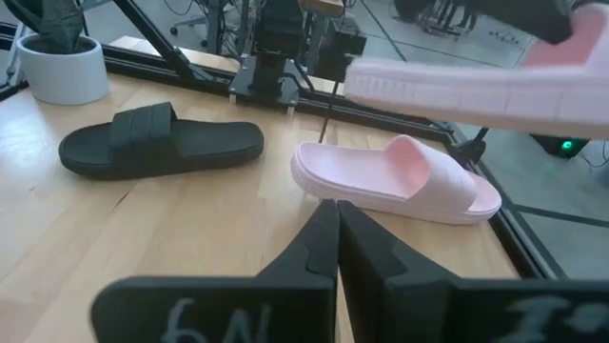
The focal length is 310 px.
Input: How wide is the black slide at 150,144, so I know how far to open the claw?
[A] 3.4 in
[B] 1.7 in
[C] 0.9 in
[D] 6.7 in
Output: [A] 3.4 in
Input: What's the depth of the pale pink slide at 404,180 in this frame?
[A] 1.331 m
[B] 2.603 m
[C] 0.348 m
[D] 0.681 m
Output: [C] 0.348 m
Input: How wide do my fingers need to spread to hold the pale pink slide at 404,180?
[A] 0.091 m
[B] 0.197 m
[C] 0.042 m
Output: [A] 0.091 m
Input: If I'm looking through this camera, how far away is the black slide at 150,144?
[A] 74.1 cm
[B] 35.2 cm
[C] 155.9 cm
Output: [B] 35.2 cm
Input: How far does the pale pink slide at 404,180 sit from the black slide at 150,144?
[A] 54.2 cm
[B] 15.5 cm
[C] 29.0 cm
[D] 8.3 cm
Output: [C] 29.0 cm
